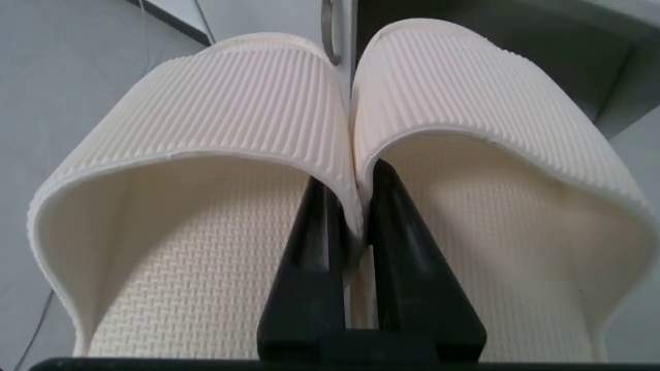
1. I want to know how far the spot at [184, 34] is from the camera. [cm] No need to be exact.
104 centimetres
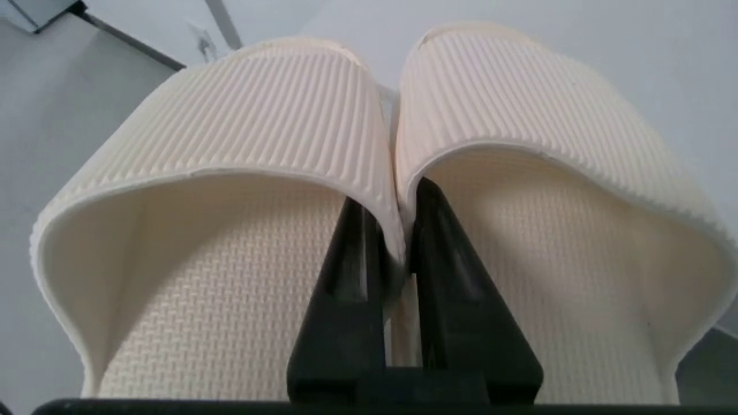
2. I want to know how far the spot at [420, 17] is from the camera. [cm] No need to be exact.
37 centimetres
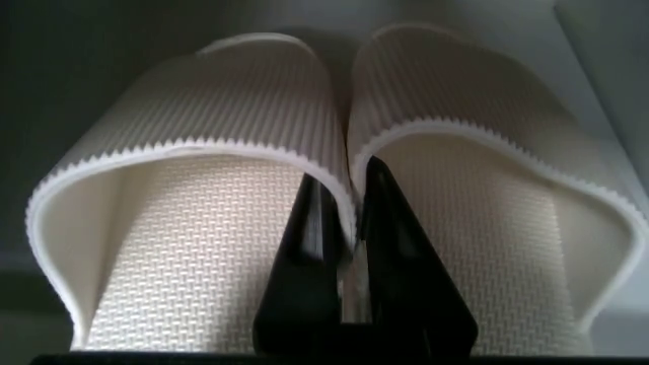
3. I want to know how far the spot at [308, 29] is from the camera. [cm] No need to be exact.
23 centimetres
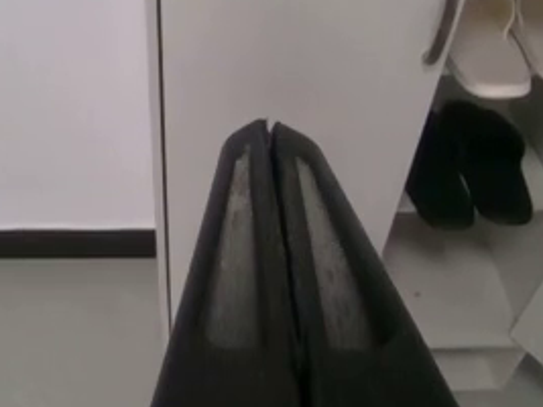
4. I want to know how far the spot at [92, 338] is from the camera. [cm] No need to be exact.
102 centimetres
